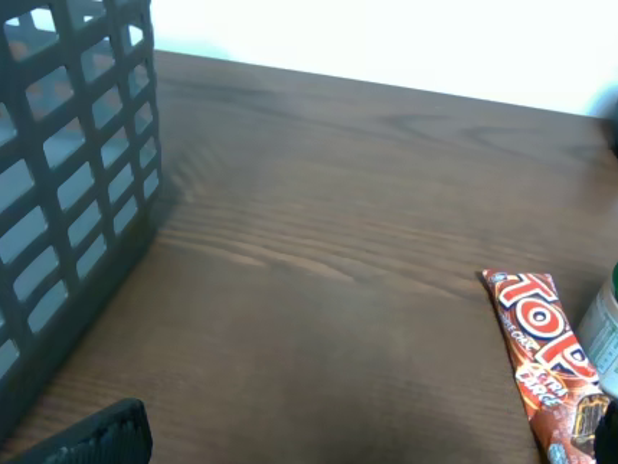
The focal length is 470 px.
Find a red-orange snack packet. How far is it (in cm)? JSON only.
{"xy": [565, 402], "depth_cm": 24.5}
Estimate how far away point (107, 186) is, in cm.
23.7
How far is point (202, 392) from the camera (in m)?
0.249
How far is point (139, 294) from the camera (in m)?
0.293
